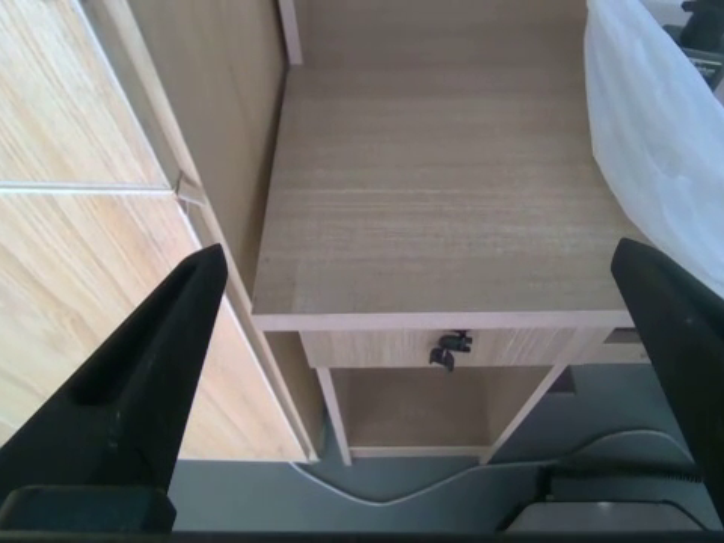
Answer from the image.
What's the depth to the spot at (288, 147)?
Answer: 50.5 centimeters.
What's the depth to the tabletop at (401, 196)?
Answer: 46.7 centimeters.
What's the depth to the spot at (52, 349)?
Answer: 54.7 centimeters.
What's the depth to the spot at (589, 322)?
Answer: 40.7 centimeters.
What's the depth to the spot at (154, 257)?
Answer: 38.9 centimeters.
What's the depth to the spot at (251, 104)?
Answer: 46.0 centimeters.
